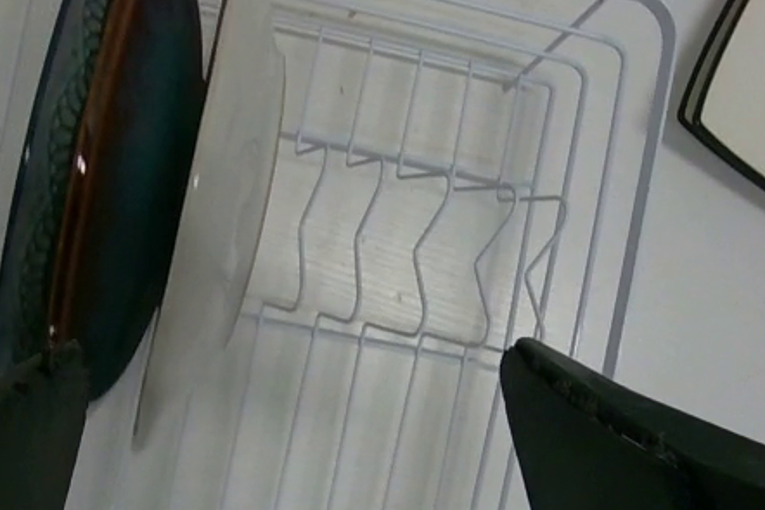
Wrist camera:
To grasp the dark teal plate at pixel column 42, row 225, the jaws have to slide left.
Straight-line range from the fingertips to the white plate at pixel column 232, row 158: 7.8 centimetres.
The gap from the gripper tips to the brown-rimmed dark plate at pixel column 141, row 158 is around 8.1 centimetres.
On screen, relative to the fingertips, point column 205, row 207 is higher.
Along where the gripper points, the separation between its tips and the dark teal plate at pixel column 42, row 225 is 4.7 centimetres.
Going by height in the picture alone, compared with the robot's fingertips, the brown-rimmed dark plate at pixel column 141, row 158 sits higher.
